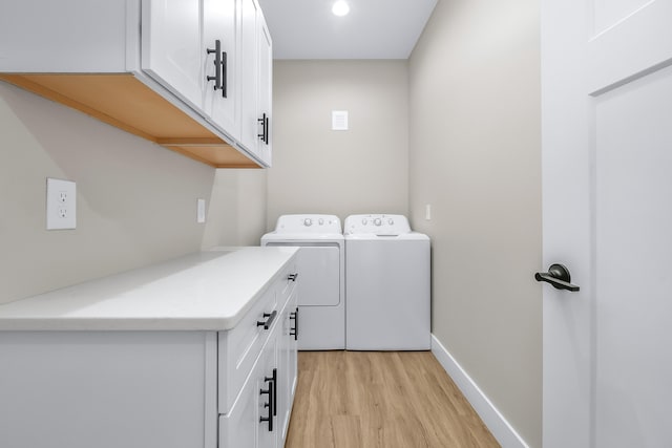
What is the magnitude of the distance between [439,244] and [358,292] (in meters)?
0.68

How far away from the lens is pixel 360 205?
10.3 ft

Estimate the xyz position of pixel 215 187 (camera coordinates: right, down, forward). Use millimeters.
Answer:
(-688, -210, 1934)

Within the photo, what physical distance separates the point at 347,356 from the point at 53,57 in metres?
2.26

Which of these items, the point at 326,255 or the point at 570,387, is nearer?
the point at 570,387

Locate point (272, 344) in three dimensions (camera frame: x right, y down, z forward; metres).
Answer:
(-0.20, 0.38, 1.08)

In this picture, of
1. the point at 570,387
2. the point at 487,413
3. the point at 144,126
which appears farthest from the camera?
the point at 487,413

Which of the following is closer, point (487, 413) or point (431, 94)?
point (487, 413)

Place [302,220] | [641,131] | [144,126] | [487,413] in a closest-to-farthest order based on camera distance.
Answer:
[641,131]
[144,126]
[487,413]
[302,220]

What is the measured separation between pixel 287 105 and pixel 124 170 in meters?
2.22

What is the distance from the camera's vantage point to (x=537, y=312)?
48.6 inches

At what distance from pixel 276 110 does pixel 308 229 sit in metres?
1.15

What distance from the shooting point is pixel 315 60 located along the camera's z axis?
3.12 metres

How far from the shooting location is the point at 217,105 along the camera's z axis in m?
1.07

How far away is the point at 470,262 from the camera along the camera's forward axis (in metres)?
1.82

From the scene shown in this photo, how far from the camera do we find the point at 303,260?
8.14ft

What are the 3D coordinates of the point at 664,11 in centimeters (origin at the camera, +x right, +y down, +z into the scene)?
(57, -37, 58)

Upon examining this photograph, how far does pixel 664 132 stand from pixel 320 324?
222 cm

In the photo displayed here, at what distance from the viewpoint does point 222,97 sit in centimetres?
111

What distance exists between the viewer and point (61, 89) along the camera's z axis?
2.59 ft

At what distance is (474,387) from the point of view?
1.74m

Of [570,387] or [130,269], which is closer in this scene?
[570,387]

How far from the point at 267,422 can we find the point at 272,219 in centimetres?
227
